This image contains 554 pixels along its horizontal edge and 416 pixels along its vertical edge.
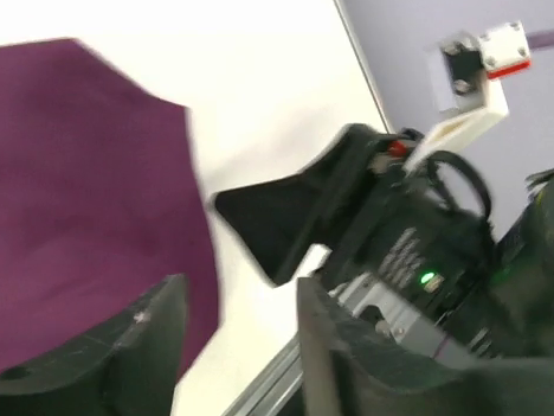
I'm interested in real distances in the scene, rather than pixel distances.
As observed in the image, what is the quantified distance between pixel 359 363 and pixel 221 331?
0.364 m

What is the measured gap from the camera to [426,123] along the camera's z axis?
60.4cm

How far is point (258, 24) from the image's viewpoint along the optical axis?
18.06 inches

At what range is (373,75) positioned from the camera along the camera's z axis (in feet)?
2.007

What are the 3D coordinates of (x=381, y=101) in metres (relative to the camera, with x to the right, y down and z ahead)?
(0.138, -0.141, 0.629)

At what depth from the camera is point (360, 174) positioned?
239mm

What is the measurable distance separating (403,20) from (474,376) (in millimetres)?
571

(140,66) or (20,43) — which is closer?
(20,43)

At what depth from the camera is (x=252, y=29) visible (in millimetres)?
454

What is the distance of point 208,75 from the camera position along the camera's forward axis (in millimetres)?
422

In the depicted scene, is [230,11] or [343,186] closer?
[343,186]

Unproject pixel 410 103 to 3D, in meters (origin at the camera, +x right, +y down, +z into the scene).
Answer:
(0.169, -0.132, 0.604)

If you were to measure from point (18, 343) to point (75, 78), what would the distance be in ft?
0.633

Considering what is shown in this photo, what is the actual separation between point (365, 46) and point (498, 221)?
0.287 metres

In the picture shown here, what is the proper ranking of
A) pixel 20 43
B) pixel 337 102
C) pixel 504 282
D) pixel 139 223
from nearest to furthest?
pixel 504 282, pixel 20 43, pixel 139 223, pixel 337 102

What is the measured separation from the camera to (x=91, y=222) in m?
0.342

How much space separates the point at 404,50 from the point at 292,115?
0.596ft

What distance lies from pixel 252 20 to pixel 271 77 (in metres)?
0.056

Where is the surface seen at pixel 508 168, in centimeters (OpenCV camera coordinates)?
(27.9, -4.7, 57.1)

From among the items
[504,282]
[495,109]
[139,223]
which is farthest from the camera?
[139,223]

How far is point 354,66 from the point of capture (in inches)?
21.51

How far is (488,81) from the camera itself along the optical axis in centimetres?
22.6

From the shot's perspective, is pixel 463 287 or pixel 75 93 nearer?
pixel 463 287
